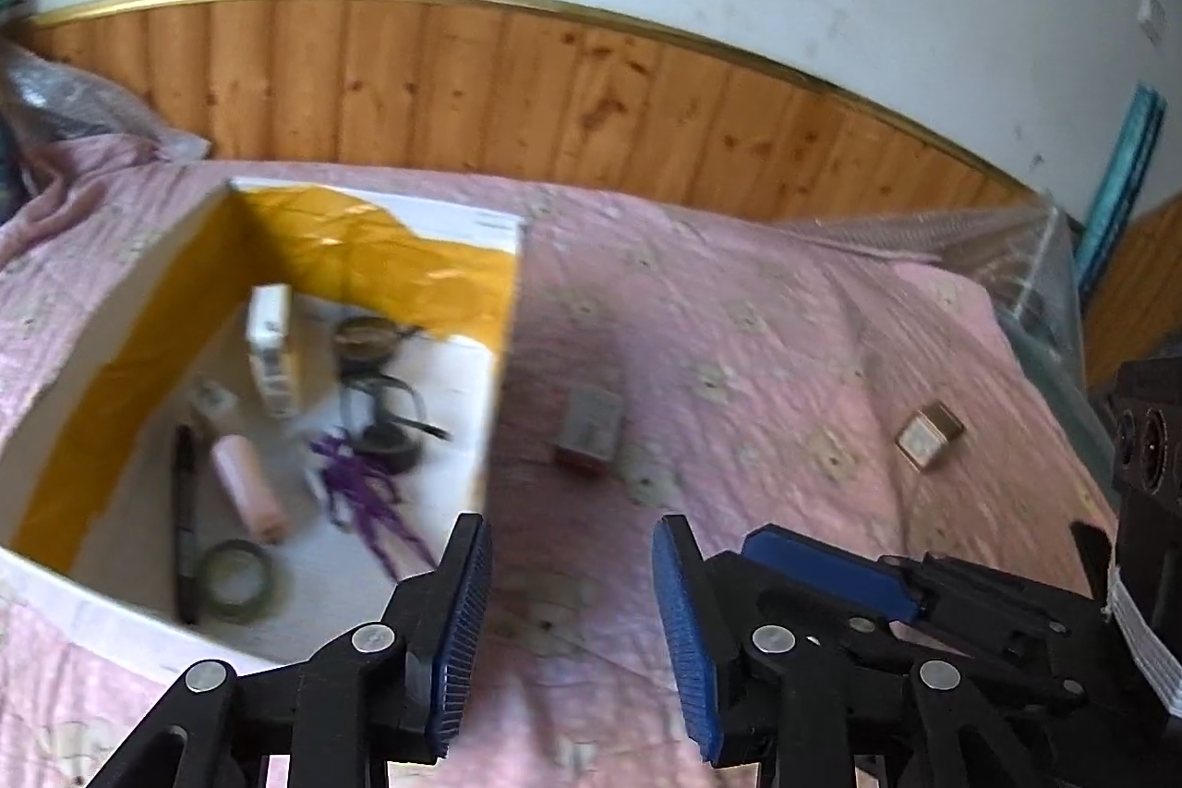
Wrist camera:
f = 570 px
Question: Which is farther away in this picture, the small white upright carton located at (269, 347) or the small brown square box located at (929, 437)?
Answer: The small brown square box

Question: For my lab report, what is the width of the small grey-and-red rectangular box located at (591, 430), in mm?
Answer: Approximately 41mm

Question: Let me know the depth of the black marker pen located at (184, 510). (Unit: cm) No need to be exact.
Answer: Approximately 27cm

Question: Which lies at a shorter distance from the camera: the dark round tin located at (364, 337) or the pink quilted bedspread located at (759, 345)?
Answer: The dark round tin

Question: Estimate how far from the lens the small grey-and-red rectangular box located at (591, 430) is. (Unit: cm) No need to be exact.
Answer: Approximately 39cm

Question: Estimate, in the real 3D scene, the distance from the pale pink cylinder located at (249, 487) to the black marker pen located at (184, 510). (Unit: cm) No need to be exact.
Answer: Approximately 5cm

